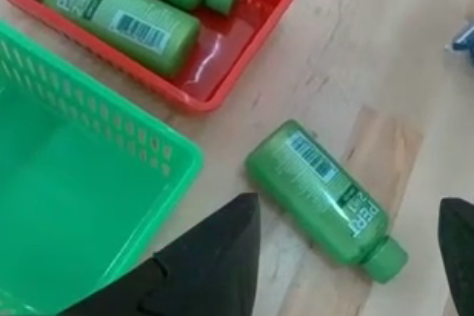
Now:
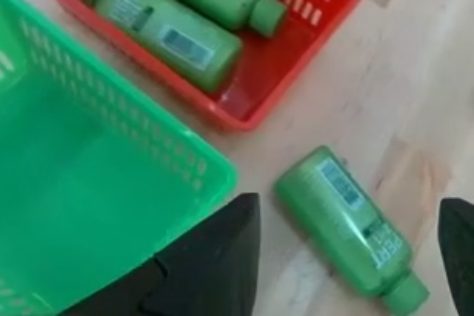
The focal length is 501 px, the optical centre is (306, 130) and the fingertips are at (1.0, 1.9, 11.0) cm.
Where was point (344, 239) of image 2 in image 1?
[320, 211]
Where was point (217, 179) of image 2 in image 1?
[183, 162]
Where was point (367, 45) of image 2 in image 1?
[327, 14]
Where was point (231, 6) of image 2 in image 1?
out of view
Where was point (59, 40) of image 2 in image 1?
[6, 36]
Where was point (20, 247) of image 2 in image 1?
out of view
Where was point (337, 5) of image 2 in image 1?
out of view
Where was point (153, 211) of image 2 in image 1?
[124, 202]
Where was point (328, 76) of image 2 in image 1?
[289, 48]
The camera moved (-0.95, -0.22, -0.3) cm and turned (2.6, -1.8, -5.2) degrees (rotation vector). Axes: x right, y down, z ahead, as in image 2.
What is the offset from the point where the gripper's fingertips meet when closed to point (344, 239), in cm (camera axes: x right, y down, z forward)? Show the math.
In image 1: (320, 211)
Lens distortion: small, but the parallax is too slight for a reliable depth
Depth ~ 25.5 cm
Right of the camera = (x - centre x) * depth / focal length = (344 - 306) * 25.5 / 501 = 1.9 cm
Down from the camera = (y - centre y) * depth / focal length = (239 - 130) * 25.5 / 501 = 5.5 cm
Offset = (right, down, depth) - fingertips = (1.9, 5.5, 25.5) - (1.0, 1.9, 11.0) = (0.9, 3.6, 14.5) cm
Would closing now pinch that exact spot? no
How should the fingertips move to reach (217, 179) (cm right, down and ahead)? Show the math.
In image 1: (183, 162)
Lens distortion: small, but the parallax is too slight for a reliable depth
Depth ~ 23.3 cm
Right of the camera = (x - centre x) * depth / focal length = (217 - 306) * 23.3 / 501 = -4.1 cm
Down from the camera = (y - centre y) * depth / focal length = (179 - 130) * 23.3 / 501 = 2.3 cm
Offset = (right, down, depth) - fingertips = (-4.1, 2.3, 23.3) - (1.0, 1.9, 11.0) = (-5.1, 0.4, 12.3) cm
Would closing now pinch that exact spot? no
